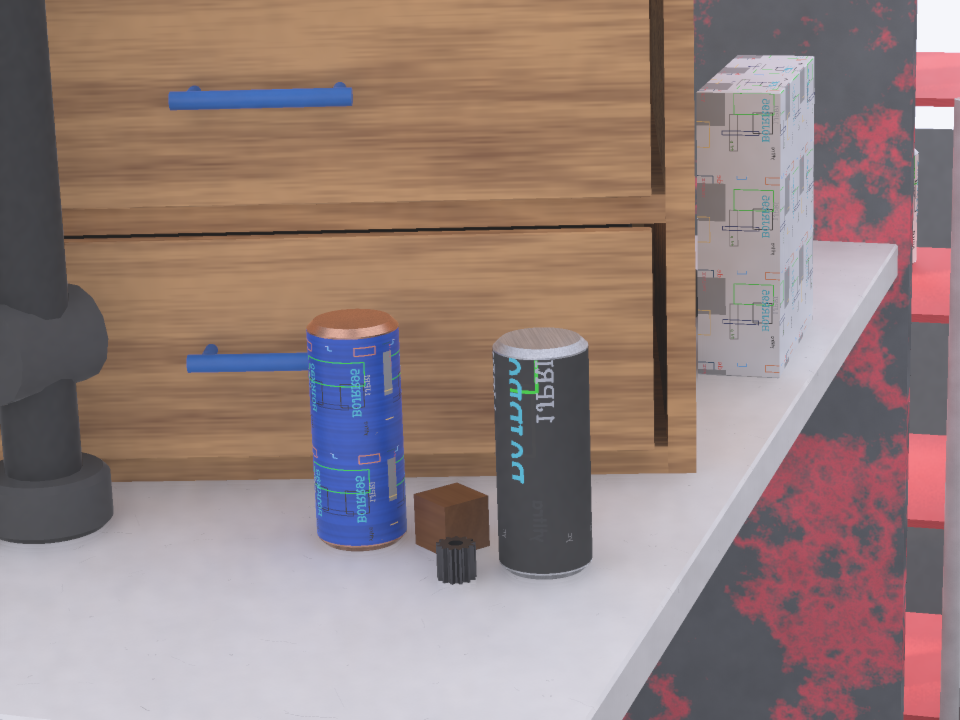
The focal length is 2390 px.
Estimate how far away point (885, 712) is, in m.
2.20
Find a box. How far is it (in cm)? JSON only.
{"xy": [755, 214], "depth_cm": 166.9}
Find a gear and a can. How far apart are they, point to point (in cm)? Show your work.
Gear: at (456, 560), depth: about 133.4 cm
Can: at (357, 429), depth: about 136.6 cm
Difference across the image: about 9.2 cm
Depth difference = 136.6 - 133.4 = 3.2 cm
Total distance = sqrt(difference across the image^2 + depth difference^2) = sqrt(9.2^2 + 3.2^2) = 9.7 cm
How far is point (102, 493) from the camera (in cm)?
143.4
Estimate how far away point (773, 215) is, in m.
1.67
